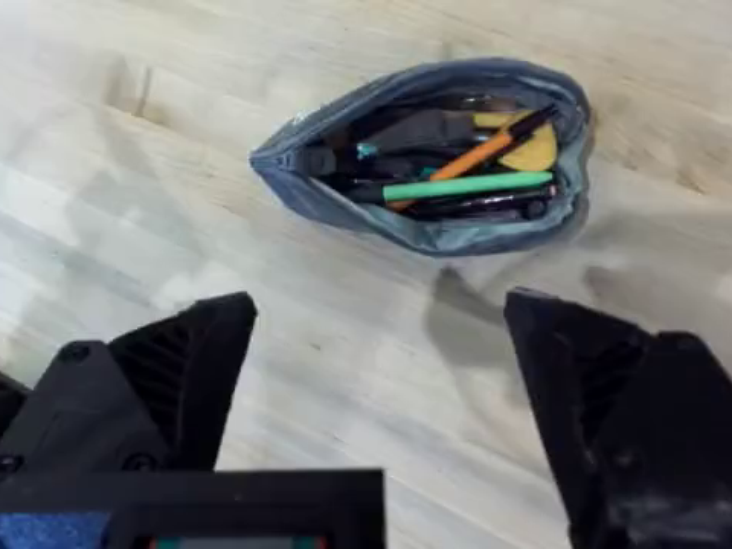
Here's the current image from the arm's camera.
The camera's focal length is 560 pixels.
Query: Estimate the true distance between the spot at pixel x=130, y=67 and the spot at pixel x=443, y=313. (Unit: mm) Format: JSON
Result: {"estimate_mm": 353}
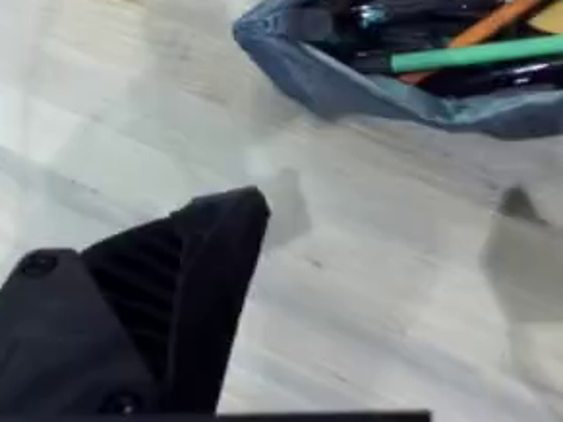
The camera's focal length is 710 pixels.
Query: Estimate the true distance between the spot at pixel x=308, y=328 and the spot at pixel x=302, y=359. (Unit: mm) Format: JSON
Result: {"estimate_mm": 21}
